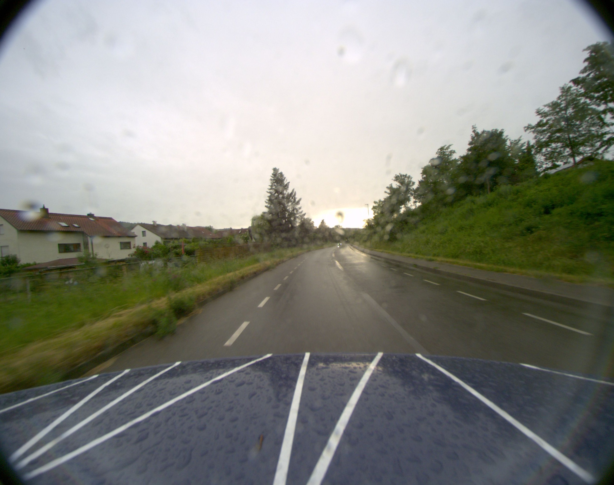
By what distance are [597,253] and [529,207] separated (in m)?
6.00

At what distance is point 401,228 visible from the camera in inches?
1172

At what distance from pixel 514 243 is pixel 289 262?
14.5 meters

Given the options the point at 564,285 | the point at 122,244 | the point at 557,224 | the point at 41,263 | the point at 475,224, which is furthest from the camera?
the point at 122,244

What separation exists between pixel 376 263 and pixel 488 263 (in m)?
6.61

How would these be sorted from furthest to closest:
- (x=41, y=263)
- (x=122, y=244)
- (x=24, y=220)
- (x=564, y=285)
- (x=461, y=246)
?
(x=122, y=244) → (x=24, y=220) → (x=41, y=263) → (x=461, y=246) → (x=564, y=285)

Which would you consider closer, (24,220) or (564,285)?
(564,285)

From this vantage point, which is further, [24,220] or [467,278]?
[24,220]

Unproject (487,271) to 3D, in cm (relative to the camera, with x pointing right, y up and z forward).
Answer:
(759, -111, 913)

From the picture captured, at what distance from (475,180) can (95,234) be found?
5145 cm

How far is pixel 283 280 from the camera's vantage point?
9904 millimetres

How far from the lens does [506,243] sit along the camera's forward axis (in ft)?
36.8

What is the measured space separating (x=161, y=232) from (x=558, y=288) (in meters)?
55.0

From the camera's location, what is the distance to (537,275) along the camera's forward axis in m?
7.72

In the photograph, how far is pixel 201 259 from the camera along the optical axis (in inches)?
669

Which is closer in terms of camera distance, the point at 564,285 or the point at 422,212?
the point at 564,285

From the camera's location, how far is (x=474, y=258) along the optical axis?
460 inches

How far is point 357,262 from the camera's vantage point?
675 inches

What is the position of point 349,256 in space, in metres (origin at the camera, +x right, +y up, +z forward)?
(4.58, -1.25, 24.15)

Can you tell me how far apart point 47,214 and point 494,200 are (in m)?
51.8

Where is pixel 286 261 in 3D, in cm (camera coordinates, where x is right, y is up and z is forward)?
(-186, -147, 1874)

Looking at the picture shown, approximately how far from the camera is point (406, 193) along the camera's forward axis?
99.7 ft

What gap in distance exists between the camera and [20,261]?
23.7 m
